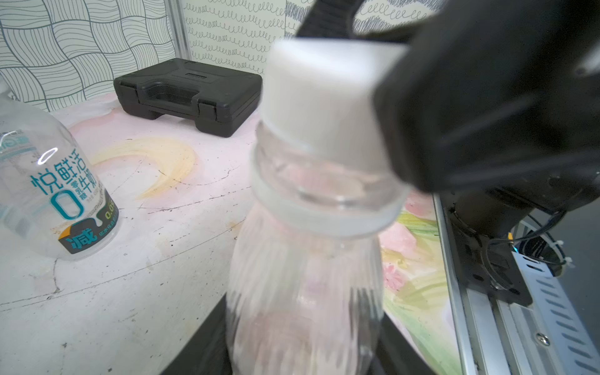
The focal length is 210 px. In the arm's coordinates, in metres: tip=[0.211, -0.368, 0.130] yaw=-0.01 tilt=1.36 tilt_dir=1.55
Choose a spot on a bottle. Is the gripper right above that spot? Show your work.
Bottle: pixel (59, 211)
Where the gripper would land: (287, 371)
Gap right in the image ≈ -0.201 m
Gap up in the image ≈ 0.082 m
Image right, in the arm's axes = (cos(yaw), sin(yaw)) = (cos(-0.01), sin(-0.01)) = (1.000, -0.010)
Image up, in the arm's axes = (-sin(yaw), cos(yaw)) = (0.010, 1.000)
Move = gap right × image right + gap up × image up = -0.201 × (1.000, -0.010) + 0.082 × (0.010, 1.000) = (-0.200, 0.084) m
Goal = tip + move = (0.211, -0.368) + (-0.200, 0.084) = (0.011, -0.284) m
Distance to move = √((-0.200)² + 0.084²) = 0.217 m
Lined up (within 0.02 m)? 0.217 ≥ 0.02, so no
